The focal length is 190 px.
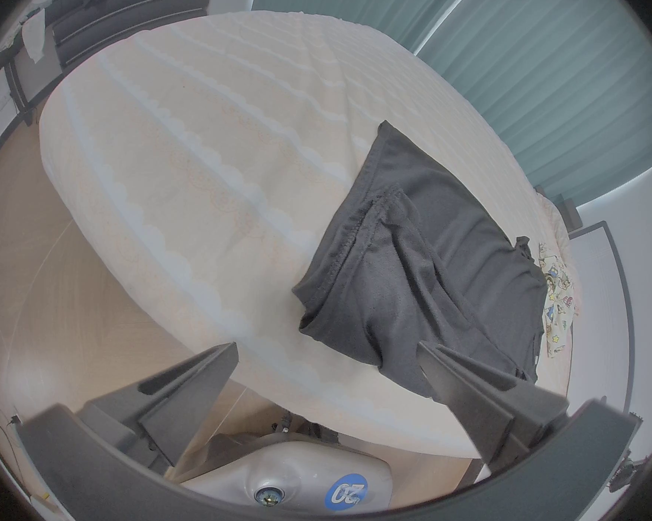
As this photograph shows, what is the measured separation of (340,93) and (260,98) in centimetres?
12.4

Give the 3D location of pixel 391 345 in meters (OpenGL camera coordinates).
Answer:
(0.051, -0.068, -0.142)

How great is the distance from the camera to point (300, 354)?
127 mm

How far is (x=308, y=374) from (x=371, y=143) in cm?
25.5

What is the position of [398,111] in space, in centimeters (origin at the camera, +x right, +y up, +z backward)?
(13.1, 26.7, -28.0)

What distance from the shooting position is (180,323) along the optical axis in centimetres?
10.8

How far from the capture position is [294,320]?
0.432 ft

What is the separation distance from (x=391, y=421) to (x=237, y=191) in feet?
0.773

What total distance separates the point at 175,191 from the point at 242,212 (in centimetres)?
5.7

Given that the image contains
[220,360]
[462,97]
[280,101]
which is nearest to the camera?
[220,360]

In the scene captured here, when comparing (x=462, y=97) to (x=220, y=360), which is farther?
(x=462, y=97)

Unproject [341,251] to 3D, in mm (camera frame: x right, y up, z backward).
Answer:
(13, 7, -153)

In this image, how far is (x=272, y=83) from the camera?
0.188 meters

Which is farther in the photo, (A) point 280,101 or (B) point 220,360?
(A) point 280,101

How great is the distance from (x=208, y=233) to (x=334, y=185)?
0.117 metres

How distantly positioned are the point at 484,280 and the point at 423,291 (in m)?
0.154

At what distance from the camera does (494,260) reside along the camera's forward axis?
26.0cm

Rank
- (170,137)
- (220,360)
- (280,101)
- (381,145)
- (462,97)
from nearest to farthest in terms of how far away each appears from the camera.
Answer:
(220,360)
(170,137)
(280,101)
(381,145)
(462,97)

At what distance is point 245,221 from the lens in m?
0.135

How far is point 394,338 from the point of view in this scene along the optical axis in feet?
0.475

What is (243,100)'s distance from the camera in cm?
16.5

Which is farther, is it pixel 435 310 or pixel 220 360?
pixel 435 310

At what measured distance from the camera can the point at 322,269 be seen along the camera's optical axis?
0.141m
